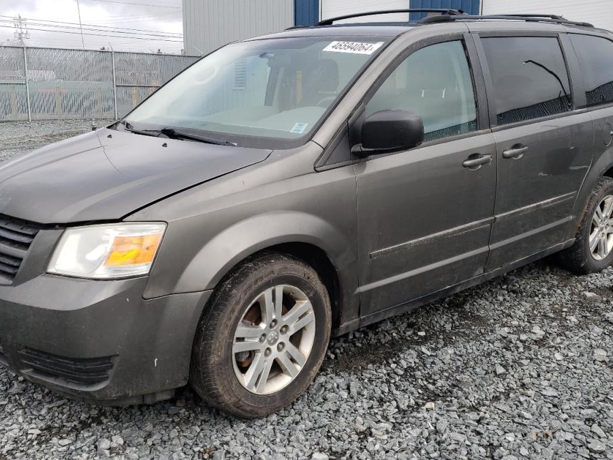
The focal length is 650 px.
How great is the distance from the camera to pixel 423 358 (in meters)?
3.53

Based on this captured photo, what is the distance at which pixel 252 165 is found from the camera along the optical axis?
2804 mm

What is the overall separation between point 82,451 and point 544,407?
6.77 ft

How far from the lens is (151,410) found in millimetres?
2951

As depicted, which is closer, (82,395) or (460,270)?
(82,395)

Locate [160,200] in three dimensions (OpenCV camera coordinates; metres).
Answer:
(-0.58, -0.12, 2.55)

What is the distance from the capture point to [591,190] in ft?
14.9

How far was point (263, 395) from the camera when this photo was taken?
284cm

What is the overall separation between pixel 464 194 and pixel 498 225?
0.42 m

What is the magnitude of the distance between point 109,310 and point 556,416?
202 centimetres

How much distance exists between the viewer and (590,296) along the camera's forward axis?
177 inches

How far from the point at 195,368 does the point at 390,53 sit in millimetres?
1846

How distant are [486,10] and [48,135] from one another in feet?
36.4

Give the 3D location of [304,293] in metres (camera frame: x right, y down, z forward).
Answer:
(-0.01, 0.28, 2.89)

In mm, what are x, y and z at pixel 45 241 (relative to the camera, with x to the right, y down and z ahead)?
(-1012, 45, 2495)

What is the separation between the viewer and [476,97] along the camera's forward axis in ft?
12.2

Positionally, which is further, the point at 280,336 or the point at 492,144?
the point at 492,144

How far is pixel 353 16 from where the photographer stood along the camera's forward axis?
181 inches

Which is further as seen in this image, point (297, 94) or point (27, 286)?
point (297, 94)

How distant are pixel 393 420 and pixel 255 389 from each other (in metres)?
0.64

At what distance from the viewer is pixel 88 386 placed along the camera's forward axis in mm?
2508

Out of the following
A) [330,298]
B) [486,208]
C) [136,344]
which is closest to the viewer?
[136,344]

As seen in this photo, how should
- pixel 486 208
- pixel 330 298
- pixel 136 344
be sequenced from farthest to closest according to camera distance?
1. pixel 486 208
2. pixel 330 298
3. pixel 136 344
